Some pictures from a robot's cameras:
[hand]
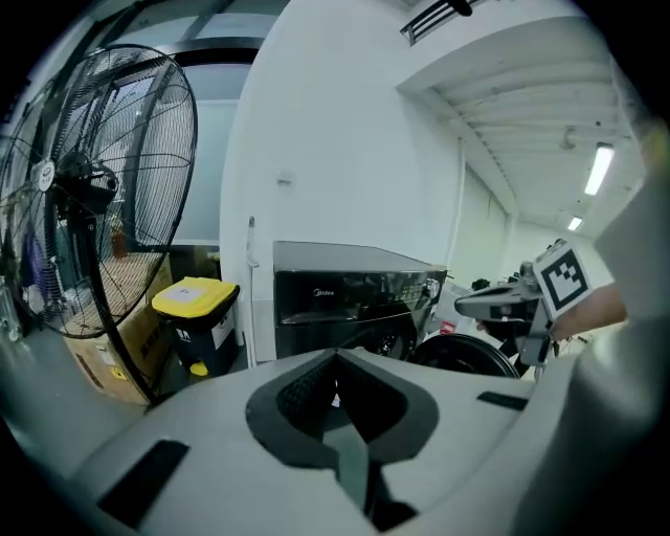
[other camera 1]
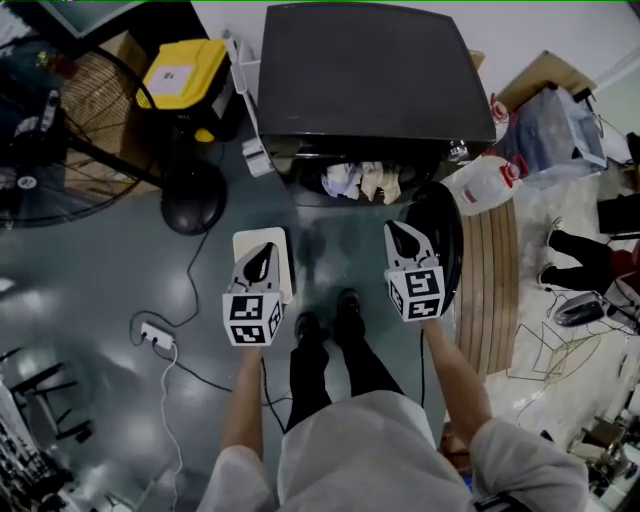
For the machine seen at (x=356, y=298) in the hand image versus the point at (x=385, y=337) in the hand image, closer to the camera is the machine seen at (x=356, y=298) in the hand image.
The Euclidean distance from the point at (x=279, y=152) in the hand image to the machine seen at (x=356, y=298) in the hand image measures 99.9cm.
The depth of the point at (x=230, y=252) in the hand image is 87.1cm.
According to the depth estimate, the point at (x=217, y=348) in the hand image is 71.3cm from the camera.
